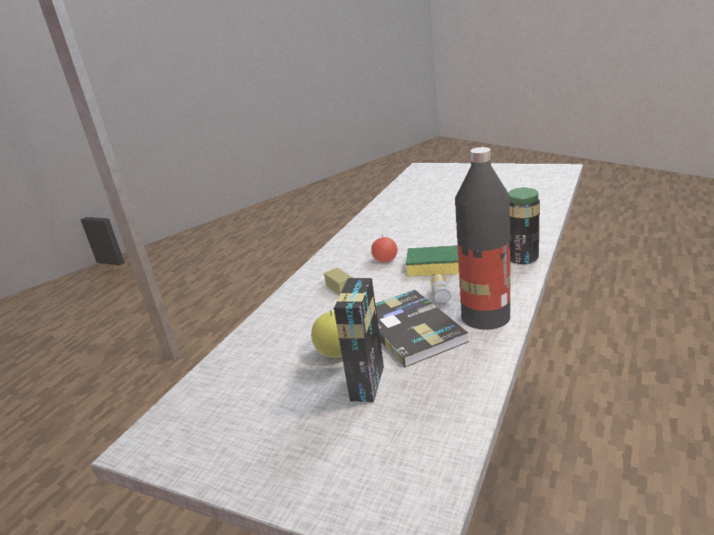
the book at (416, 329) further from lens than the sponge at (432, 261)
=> no
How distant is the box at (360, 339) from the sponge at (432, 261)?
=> ~42cm
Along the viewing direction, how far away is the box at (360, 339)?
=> Its depth is about 82cm.
